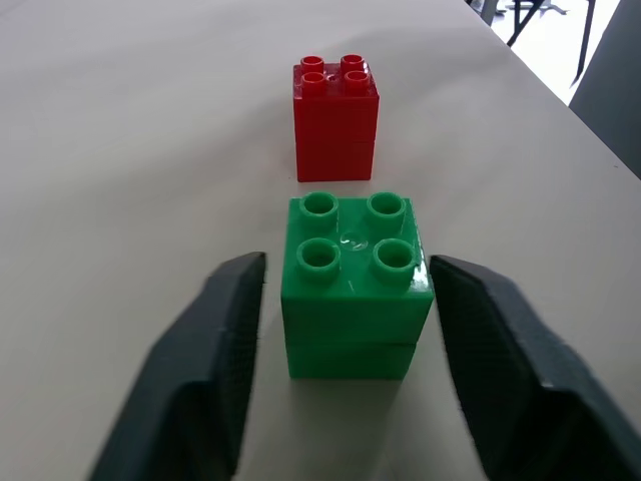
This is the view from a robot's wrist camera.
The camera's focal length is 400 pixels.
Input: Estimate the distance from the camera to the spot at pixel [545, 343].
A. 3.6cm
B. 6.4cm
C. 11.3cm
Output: B
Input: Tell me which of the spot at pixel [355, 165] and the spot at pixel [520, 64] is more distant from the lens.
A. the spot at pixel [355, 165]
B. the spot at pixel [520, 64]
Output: B
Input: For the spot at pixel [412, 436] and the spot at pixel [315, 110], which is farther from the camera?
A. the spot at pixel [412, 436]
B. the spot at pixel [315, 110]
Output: B
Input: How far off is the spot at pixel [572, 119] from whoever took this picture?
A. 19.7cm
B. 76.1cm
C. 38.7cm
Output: A
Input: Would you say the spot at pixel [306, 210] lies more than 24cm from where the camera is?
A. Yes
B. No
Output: B
